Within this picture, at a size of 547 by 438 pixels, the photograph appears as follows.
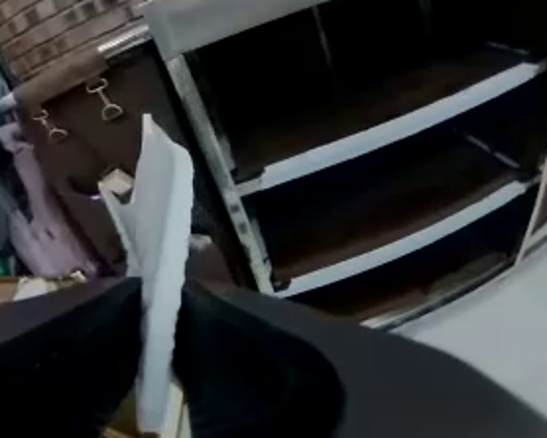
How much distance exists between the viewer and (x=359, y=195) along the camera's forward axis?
0.831m

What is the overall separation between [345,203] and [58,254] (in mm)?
757

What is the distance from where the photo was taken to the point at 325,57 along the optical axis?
2.558 feet

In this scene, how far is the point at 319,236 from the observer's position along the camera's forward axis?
0.766 m

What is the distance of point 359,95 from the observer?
24.10 inches

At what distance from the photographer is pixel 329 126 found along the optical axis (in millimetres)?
549

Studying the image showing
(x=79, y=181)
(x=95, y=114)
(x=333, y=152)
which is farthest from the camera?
(x=333, y=152)

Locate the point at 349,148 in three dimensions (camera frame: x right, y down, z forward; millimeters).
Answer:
(131, -114, 514)

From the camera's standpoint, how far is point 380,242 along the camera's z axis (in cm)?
72.0

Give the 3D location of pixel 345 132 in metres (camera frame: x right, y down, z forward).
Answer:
(0.129, -0.144, 0.522)

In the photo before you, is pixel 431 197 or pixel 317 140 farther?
pixel 431 197

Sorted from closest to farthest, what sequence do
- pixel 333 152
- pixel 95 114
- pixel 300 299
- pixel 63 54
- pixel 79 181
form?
pixel 95 114, pixel 79 181, pixel 333 152, pixel 63 54, pixel 300 299

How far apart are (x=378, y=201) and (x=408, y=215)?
0.084 meters

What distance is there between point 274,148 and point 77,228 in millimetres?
510

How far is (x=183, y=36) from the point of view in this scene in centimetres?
29.8

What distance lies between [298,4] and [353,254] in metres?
0.539

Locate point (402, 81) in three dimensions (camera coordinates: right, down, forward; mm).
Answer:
(291, -273, 610)

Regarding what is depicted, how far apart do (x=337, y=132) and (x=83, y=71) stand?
0.426 metres

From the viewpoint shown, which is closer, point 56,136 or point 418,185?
point 56,136

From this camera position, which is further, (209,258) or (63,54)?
(63,54)

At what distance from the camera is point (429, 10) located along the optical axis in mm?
772

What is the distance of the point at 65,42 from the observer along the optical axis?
605mm

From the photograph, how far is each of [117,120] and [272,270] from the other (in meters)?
0.490
